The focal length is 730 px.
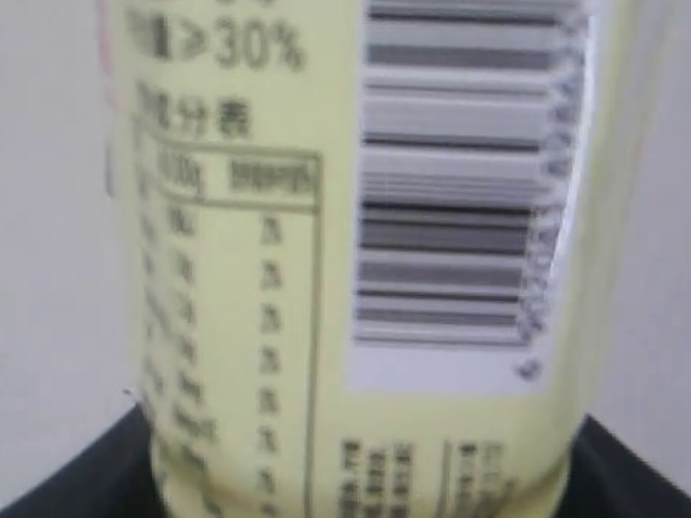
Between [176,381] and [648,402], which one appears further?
[648,402]

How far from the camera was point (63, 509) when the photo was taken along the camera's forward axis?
0.080m

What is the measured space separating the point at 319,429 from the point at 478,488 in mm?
18

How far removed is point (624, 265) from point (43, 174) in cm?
13.5

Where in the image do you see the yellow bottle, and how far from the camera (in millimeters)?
(346, 293), 64 millimeters

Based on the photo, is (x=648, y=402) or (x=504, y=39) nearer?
(x=504, y=39)

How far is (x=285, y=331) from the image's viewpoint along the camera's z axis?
0.065m

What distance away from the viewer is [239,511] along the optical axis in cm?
7.5

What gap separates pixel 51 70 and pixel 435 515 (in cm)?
11.6

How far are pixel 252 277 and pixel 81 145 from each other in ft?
0.342

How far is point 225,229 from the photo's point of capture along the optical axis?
0.062 metres

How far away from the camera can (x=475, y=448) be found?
0.072 meters

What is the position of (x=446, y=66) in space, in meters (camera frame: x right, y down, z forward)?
(0.008, -0.015, 0.058)

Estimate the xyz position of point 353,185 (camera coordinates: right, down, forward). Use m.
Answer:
(0.001, -0.006, 0.060)

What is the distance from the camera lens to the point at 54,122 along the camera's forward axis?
0.494 feet

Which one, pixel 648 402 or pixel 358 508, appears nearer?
pixel 358 508

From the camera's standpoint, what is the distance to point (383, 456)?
7.1cm

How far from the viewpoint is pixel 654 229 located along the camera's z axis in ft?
0.576
